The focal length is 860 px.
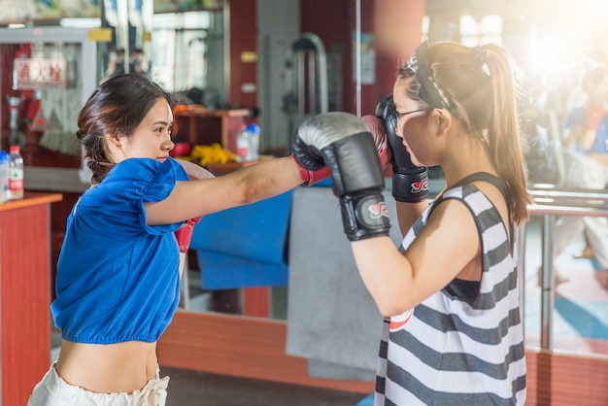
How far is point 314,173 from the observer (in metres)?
1.86

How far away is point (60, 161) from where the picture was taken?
19.3 ft

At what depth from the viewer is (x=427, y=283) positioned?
1.52 metres

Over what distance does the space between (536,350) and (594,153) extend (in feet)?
7.85

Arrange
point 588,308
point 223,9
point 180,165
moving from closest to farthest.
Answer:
point 180,165 < point 588,308 < point 223,9

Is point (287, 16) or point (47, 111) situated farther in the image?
point (287, 16)

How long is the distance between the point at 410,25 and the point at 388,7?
1.22 feet

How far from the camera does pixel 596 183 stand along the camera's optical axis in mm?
5891

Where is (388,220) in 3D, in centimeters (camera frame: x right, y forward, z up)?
(15, 155, -3)

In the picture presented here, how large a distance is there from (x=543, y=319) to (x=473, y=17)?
3.77m

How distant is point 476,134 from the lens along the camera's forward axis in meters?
1.69

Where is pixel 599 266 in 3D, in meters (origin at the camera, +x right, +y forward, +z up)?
(2.00, 5.83, -0.43)

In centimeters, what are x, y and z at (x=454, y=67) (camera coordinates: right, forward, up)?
(29, 166, 26)

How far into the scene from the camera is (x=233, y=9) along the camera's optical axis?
39.5ft

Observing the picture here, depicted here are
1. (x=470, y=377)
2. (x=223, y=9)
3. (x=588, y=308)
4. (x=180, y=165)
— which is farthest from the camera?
(x=223, y=9)

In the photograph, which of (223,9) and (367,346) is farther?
(223,9)

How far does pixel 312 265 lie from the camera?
14.0ft

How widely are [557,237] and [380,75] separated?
214cm

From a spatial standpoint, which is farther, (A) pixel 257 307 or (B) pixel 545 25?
(B) pixel 545 25

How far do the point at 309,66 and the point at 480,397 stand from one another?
37.0 ft

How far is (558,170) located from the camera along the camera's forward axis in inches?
236

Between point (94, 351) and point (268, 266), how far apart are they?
261cm

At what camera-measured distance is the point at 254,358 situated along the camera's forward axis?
4.56 metres
